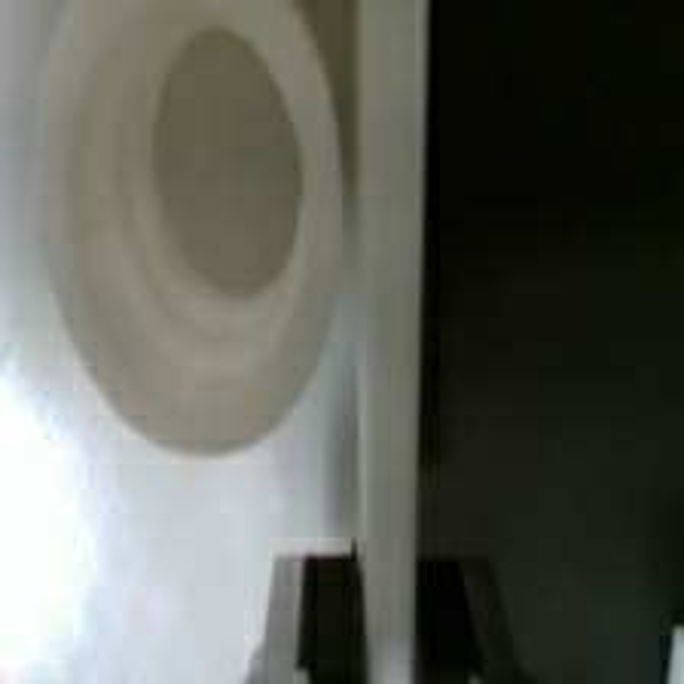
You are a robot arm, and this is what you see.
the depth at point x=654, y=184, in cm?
I'd estimate 8.8 cm.
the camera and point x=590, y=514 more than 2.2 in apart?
yep
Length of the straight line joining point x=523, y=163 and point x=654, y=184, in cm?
That's roughly 2.5 cm.
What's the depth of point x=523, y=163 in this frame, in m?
Roughly 0.086 m from the viewpoint.
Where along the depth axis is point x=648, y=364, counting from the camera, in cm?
It's 9.6 cm away.
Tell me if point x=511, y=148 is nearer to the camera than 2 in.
nope
